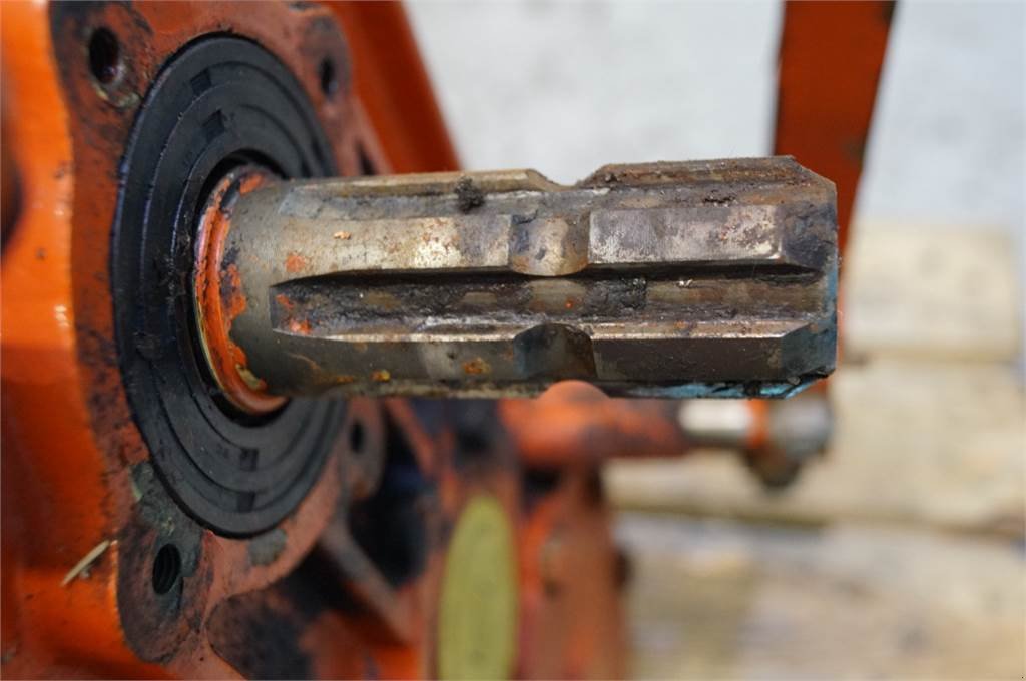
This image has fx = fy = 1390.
how big is the black rubber seal located at column 156, row 282 lengthwise
No need to be exact.
Answer:
8 centimetres
the depth at the black rubber seal located at column 156, row 282? No need to be exact.
Answer:
22 centimetres
